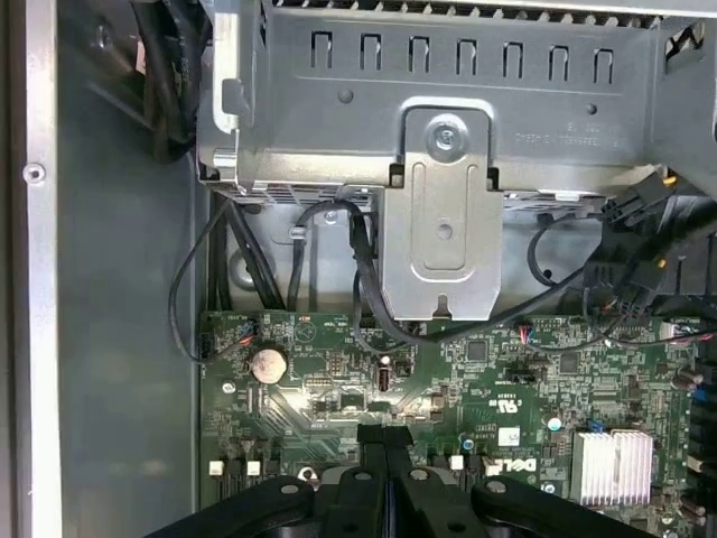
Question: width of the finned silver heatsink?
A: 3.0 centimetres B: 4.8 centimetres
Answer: B

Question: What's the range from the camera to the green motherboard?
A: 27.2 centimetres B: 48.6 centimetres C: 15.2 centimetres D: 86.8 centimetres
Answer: A

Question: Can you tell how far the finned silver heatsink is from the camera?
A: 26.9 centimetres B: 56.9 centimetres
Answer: A

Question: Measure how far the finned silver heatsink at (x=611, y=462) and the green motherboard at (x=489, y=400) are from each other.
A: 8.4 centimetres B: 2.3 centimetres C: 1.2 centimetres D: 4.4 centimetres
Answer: A

